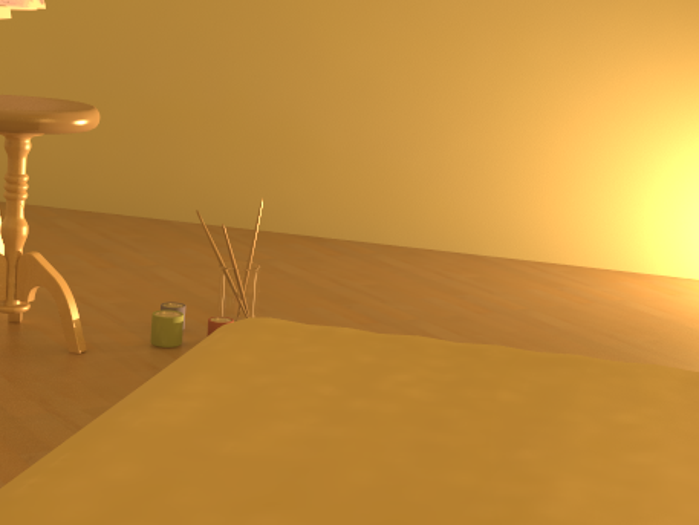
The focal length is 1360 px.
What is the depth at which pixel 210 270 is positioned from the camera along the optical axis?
13.6 ft

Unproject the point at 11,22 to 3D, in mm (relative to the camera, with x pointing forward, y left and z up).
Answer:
(4884, 1176, 844)

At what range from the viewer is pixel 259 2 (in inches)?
184

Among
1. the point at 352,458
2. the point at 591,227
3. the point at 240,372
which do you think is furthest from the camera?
the point at 591,227

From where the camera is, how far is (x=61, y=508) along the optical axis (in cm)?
119

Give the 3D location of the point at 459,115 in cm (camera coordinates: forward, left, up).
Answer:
(459, -37, 50)

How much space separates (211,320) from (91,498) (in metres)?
2.09

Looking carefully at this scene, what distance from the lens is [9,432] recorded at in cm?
264

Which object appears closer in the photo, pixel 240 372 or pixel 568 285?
pixel 240 372

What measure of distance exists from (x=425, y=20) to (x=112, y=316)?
1.64 m

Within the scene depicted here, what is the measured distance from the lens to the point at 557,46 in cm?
448

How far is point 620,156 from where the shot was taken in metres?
4.49

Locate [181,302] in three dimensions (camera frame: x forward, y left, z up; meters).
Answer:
(3.72, 0.45, -0.10)

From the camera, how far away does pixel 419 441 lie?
4.63 feet

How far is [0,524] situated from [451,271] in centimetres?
327

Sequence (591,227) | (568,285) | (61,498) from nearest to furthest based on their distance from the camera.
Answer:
(61,498) → (568,285) → (591,227)

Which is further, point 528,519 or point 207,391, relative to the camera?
point 207,391

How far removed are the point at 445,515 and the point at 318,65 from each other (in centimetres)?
357

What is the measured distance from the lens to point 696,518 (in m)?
1.24

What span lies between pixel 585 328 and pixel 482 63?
120 centimetres

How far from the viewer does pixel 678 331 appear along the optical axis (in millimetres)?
3762

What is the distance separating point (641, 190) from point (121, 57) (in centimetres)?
186

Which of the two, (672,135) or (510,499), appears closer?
(510,499)
